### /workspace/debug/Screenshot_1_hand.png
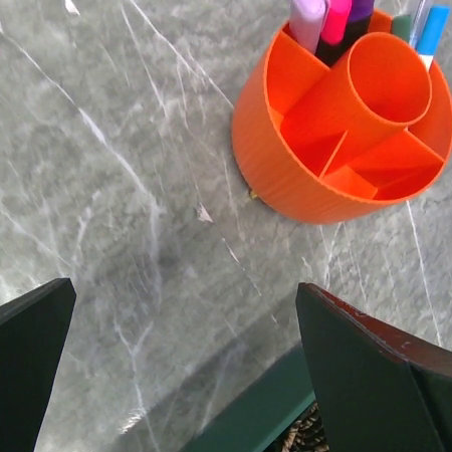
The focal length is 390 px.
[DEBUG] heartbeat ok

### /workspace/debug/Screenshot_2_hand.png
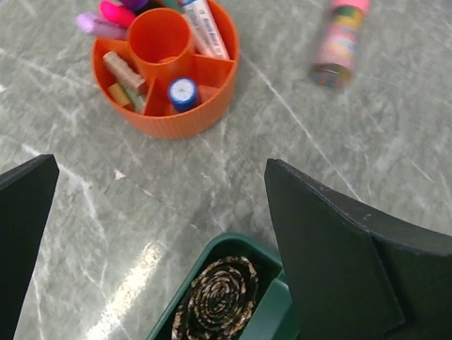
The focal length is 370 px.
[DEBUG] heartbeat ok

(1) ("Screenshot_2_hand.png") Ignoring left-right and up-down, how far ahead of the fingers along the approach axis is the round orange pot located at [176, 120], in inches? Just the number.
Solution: 6
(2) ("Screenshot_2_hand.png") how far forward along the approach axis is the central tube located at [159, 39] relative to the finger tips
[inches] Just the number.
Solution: 9
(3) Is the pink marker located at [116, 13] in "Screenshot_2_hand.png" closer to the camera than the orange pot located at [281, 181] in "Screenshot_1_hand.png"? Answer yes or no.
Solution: no
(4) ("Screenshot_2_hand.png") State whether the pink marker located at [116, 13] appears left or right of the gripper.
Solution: left
